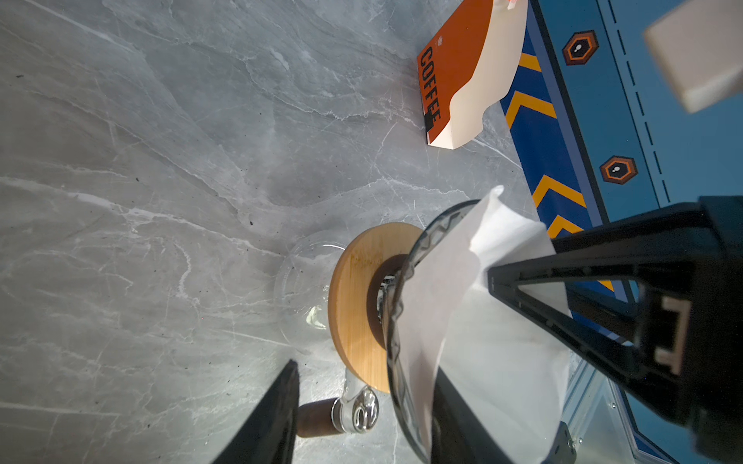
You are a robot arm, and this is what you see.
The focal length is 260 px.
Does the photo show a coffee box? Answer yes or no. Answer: Yes
